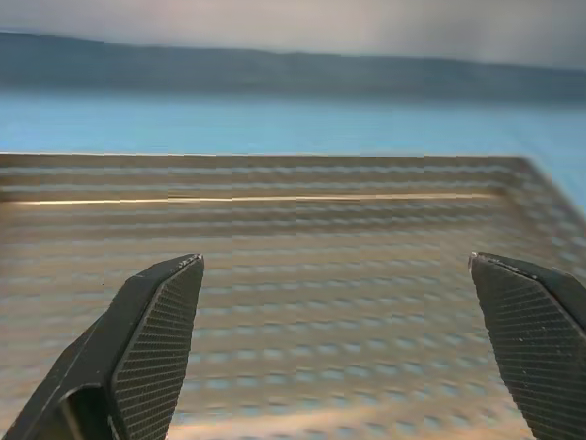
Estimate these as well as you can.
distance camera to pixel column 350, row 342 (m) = 0.25
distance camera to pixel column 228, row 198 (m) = 0.32
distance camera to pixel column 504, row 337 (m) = 0.09
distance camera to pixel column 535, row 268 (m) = 0.08
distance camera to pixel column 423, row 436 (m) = 0.21
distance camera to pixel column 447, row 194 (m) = 0.36
